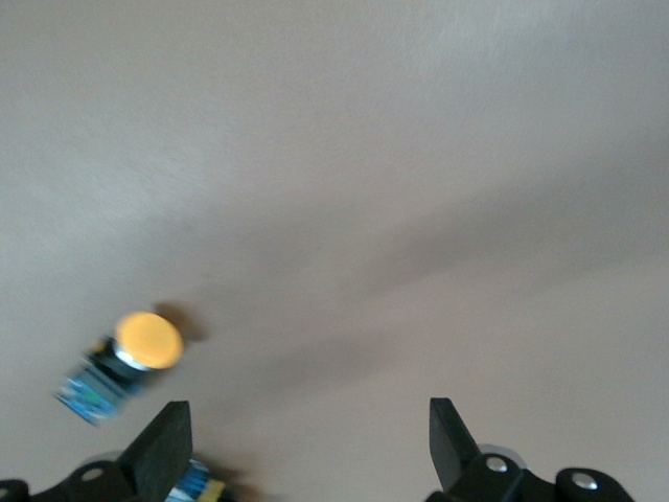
Operator: Could you work out how far sideways the hand has to go to line up with the yellow-capped button at x=147, y=340? Give it in cm.
Robot: Left by 10.5cm
Operator: What's the depth of the yellow-capped button at x=147, y=340 in this frame? Give it in cm.
Robot: 24.6cm
Operator: What vertical correction in the tool frame aligns the tool tip with the yellow-capped button at x=147, y=340? Give it in cm.
Robot: Up by 0.3cm
